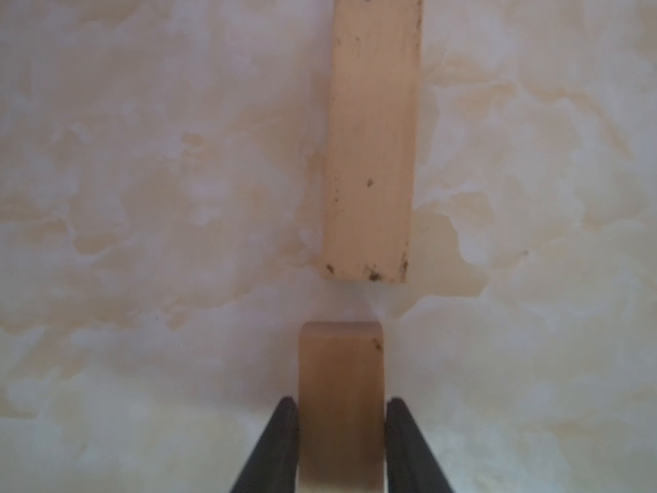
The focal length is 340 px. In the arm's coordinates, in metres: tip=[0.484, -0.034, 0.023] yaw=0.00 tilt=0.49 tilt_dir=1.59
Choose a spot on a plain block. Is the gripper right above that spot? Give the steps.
Plain block: pixel (340, 366)
Where the gripper would land: (342, 414)
Offset right in the image ≈ -0.001 m
Offset up in the image ≈ 0.016 m
Image right, in the arm's axes = (cos(yaw), sin(yaw)) = (cos(0.00), sin(0.00)) = (1.000, 0.000)
Image up, in the arm's axes = (-sin(yaw), cos(yaw)) = (0.000, 1.000)
Move = offset right · image right + offset up · image up = -0.001 · (1.000, 0.000) + 0.016 · (0.000, 1.000) = (-0.001, 0.016) m
New position = tip + move = (0.484, -0.034) + (-0.001, 0.016) = (0.483, -0.018) m
Length of the move = √((-0.001)² + 0.016²) = 0.016 m
Lined up (within 0.02 m)? 0.016 < 0.02, so yes
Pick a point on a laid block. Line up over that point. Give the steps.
Laid block: pixel (370, 128)
Where the gripper would land: (342, 414)
Offset right in the image ≈ 0.008 m
Offset up in the image ≈ 0.074 m
Image right, in the arm's axes = (cos(yaw), sin(yaw)) = (cos(0.00), sin(0.00)) = (1.000, 0.000)
Image up, in the arm's axes = (-sin(yaw), cos(yaw)) = (0.000, 1.000)
Move = offset right · image right + offset up · image up = 0.008 · (1.000, 0.000) + 0.074 · (0.000, 1.000) = (0.008, 0.074) m
New position = tip + move = (0.484, -0.034) + (0.008, 0.074) = (0.492, 0.040) m
Length of the move = √(0.008² + 0.074²) = 0.074 m
Already lined up (within 0.02 m)? 0.074 ≥ 0.02, so no
